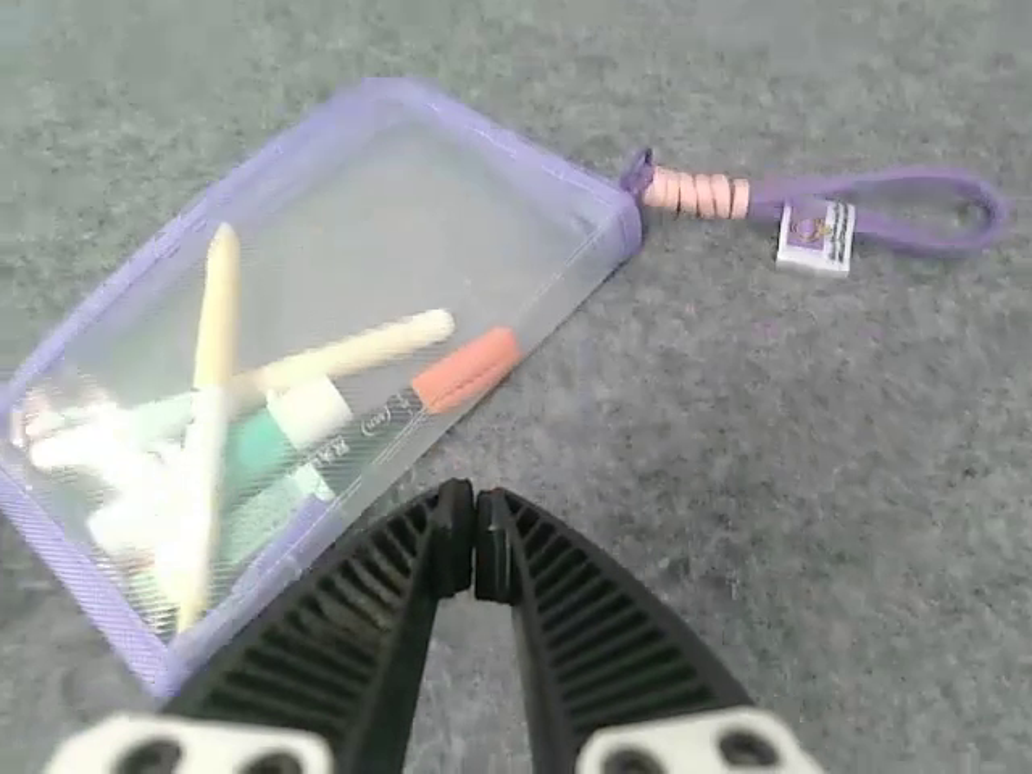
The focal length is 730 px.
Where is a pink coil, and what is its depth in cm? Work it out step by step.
Position in the image: (697, 194)
Edge pixels: (646, 187), (749, 201)
Apparent size = √((749 - 646)² + (201 - 187)²) = 104 px
Real size ≈ 4.2 cm
Distance from the camera = focal length × real size / apparent size = 730 × 4.2 / 104 = 29.5 cm
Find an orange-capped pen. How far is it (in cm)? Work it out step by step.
Position in the image: (465, 368)
Edge pixels: (225, 558), (511, 330)
Apparent size = √((511 - 225)² + (558 - 330)²) = 366 px
Real size ≈ 11.7 cm
Distance from the camera = focal length × real size / apparent size = 730 × 11.7 / 366 = 23.3 cm
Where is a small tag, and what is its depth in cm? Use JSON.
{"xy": [815, 237], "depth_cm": 29.5}
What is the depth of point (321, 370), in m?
0.249
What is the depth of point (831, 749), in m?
0.202
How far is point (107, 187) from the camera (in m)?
0.311
